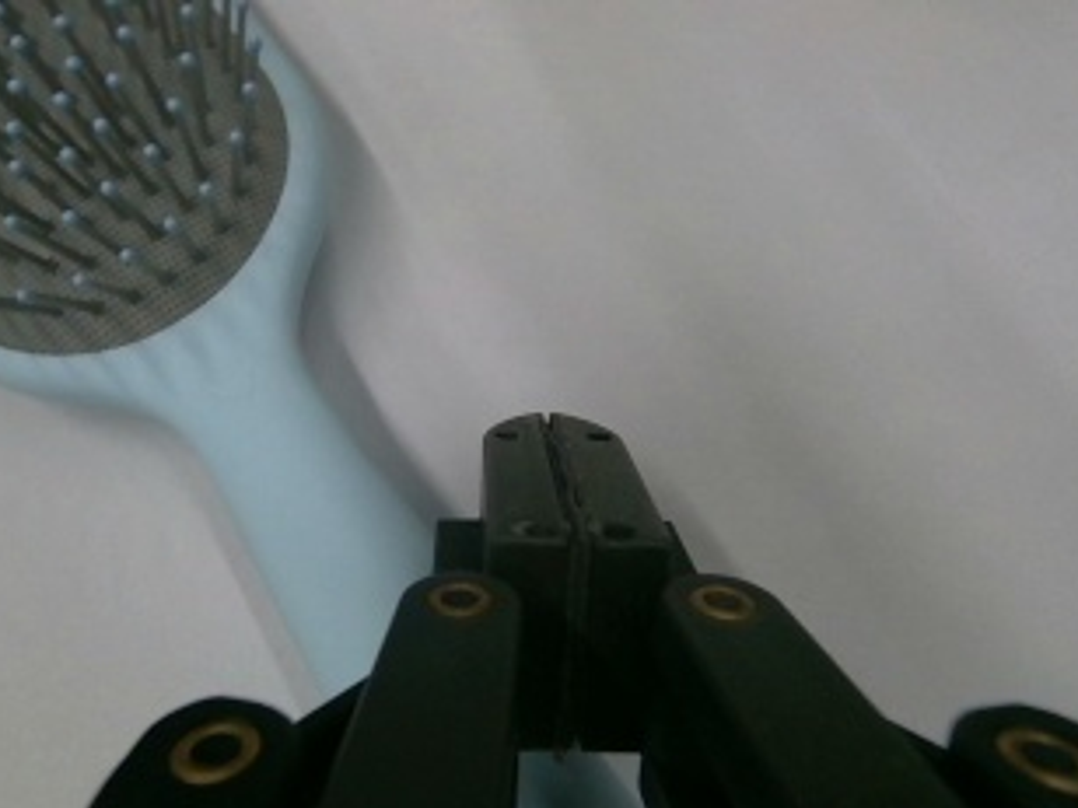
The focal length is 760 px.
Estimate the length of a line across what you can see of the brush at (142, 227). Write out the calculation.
True size: about 6.9 cm
Endpoints: (4, 384), (289, 62)
Apparent size = sqrt((289 - 4)^2 + (384 - 62)^2) = 430 px
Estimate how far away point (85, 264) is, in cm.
9.8
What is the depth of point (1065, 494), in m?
0.123
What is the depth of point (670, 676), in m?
0.067
